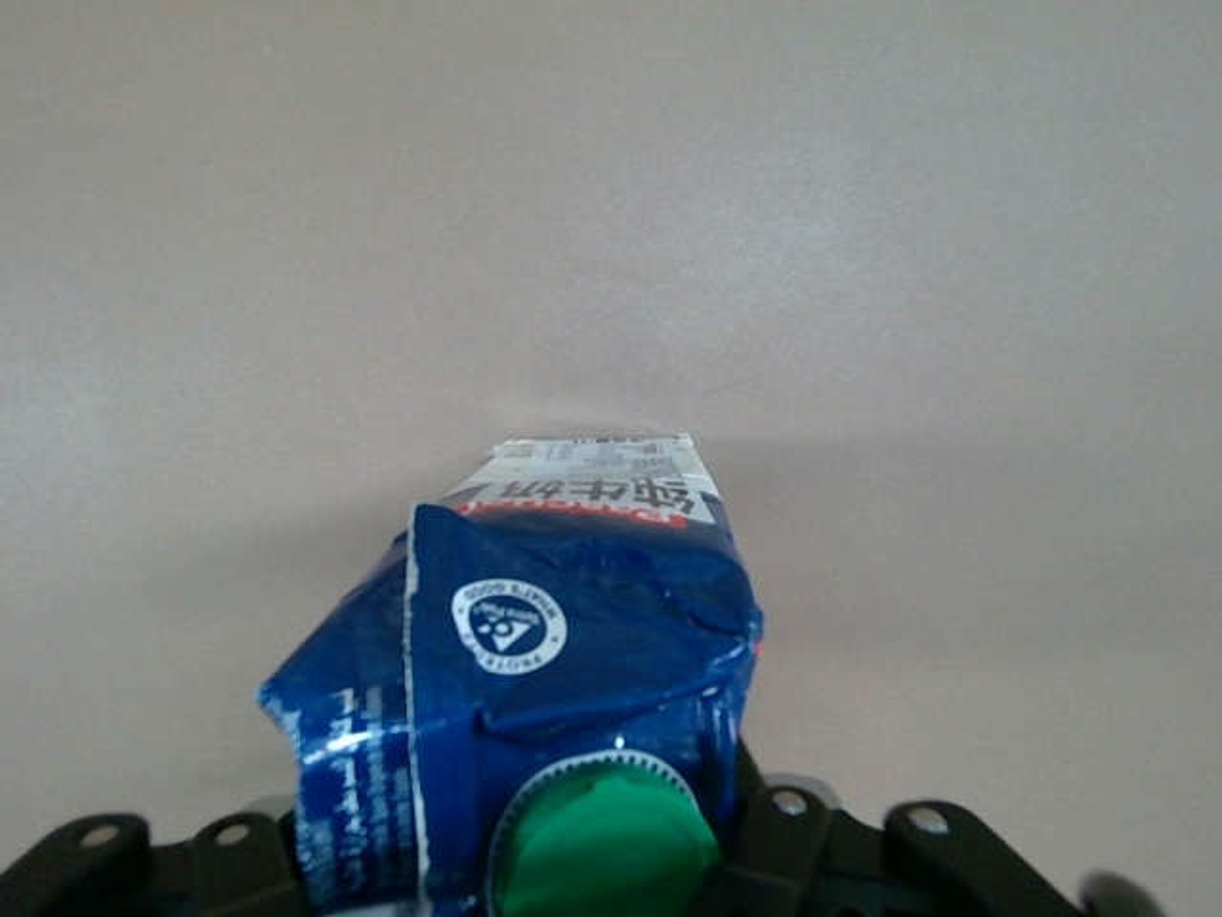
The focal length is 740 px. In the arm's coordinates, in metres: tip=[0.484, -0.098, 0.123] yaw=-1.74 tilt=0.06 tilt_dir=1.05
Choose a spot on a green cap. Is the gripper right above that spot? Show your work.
Green cap: at (608, 841)
Where the gripper would land: (604, 584)
Offset right in the image ~ 0.013 m
Offset up in the image ~ 0.015 m (as if seen from straight overhead; perspective puts the point's pixel below the landing spot)
Image right, in the arm's axes = (cos(yaw), sin(yaw)) = (cos(-1.74), sin(-1.74)) = (-0.168, -0.986)
Image up, in the arm's axes = (-sin(yaw), cos(yaw)) = (0.986, -0.168)
Move = offset right * image right + offset up * image up = 0.013 * (-0.168, -0.986) + 0.015 * (0.986, -0.168) = (0.013, -0.015) m
Target = tip + move = (0.484, -0.098) + (0.013, -0.015) = (0.497, -0.113) m
Length of the move = sqrt(0.013**2 + (-0.015)**2) = 0.01985 m
Lined up (within 0.02 m)? 0.01985 < 0.02, so yes
